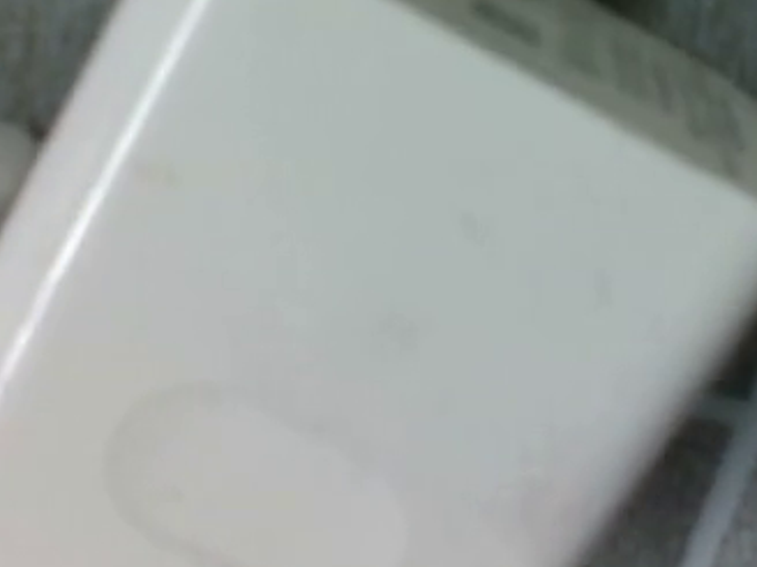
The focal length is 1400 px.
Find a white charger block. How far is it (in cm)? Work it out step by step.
Location: (381, 254)
Edge pixels: (36, 169), (627, 488)
Span in the image = √((627 − 36)² + (488 − 169)²) = 672 px
True span ≈ 4.1 cm
Distance = focal length × true span ÷ span in the image = 1400 × 4.1 ÷ 672 = 8.5 cm
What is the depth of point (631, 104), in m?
0.083
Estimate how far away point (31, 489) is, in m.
0.087
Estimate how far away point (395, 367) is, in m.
0.084
